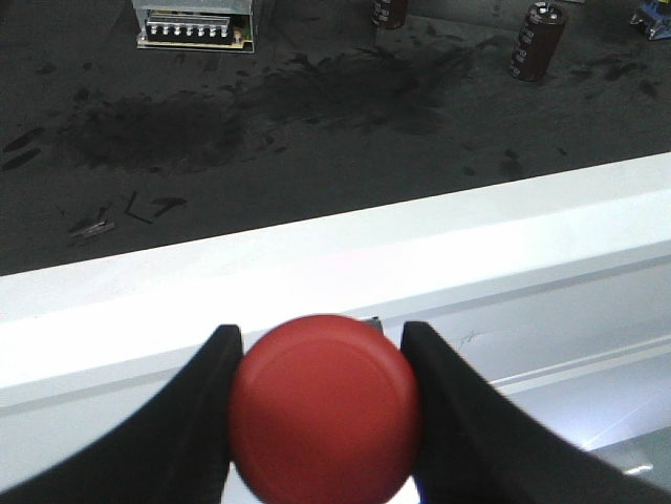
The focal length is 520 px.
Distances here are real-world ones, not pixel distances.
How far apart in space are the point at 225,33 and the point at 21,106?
163 millimetres

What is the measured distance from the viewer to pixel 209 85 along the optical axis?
40.6 centimetres

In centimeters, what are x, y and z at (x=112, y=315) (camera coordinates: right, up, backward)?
(-10.2, -4.2, -25.3)

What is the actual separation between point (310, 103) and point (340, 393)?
32.4cm

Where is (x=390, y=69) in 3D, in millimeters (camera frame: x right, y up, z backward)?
(54, 129, -424)

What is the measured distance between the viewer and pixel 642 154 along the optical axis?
14.47 inches

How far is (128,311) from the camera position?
254 mm

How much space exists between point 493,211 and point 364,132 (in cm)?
11.8

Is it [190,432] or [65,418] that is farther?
[65,418]

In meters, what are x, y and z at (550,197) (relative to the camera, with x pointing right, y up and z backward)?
(0.134, 0.018, -0.308)

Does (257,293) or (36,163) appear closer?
(257,293)

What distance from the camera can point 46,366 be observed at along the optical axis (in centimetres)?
23.7

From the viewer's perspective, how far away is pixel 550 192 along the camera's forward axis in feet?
1.02

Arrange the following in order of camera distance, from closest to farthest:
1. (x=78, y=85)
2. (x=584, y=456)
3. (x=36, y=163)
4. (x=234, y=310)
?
(x=584, y=456) < (x=234, y=310) < (x=36, y=163) < (x=78, y=85)

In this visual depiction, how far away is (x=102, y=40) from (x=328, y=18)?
0.20m

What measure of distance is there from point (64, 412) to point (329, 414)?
228 millimetres

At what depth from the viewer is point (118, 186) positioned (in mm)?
336

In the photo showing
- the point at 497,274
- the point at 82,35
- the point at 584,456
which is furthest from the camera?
the point at 82,35

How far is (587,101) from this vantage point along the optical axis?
0.40 meters

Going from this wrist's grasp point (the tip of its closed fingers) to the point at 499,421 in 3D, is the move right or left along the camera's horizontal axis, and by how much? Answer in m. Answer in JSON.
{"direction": "right", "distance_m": 0.026}

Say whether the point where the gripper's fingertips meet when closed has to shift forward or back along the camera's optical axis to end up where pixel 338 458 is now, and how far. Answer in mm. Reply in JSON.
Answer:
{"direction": "back", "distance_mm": 29}

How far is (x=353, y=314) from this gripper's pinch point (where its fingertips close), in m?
0.15

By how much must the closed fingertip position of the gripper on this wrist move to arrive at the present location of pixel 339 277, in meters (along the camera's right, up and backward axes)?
(0.008, 0.004, -0.149)

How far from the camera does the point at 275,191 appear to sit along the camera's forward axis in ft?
1.10

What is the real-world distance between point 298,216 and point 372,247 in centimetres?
6.3

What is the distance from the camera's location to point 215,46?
1.410 ft

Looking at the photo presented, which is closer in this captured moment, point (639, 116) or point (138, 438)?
point (138, 438)
